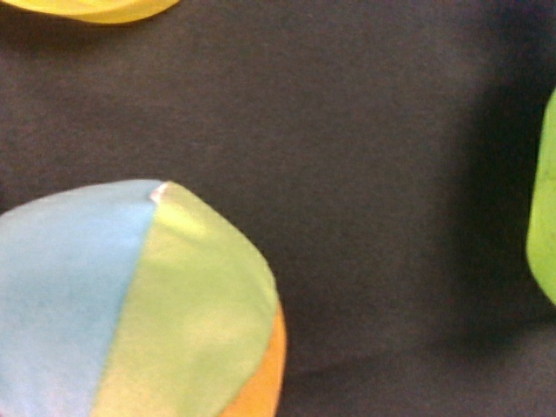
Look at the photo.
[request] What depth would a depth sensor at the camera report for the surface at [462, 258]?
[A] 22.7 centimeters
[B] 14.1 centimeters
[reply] A
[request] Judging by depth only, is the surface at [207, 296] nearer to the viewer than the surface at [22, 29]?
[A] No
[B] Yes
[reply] B
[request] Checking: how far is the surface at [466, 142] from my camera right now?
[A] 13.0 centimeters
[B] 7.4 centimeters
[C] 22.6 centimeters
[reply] C
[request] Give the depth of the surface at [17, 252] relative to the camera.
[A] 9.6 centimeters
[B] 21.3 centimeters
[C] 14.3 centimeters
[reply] C
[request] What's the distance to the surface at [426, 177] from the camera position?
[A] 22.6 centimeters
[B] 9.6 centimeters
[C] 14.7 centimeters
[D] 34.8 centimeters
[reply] A
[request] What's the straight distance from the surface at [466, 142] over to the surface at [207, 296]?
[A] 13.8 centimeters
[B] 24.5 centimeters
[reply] A
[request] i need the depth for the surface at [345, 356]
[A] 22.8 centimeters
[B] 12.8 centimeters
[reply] A
